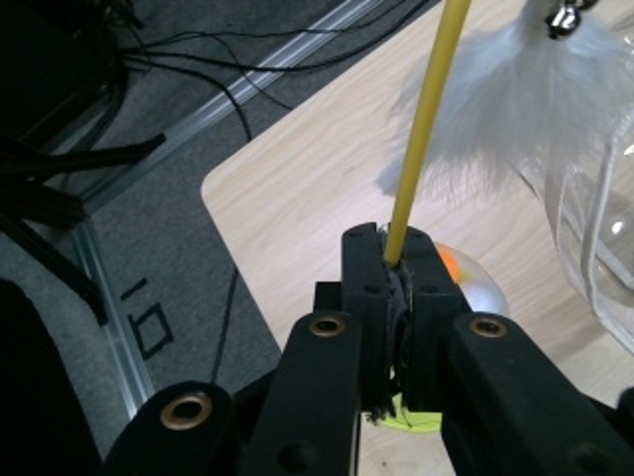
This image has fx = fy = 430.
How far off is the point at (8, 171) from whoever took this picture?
Approximately 1171 millimetres
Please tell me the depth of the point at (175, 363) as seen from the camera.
Approximately 1184 millimetres
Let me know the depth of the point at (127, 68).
Approximately 1494 millimetres
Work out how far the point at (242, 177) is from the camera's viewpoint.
Approximately 487 millimetres
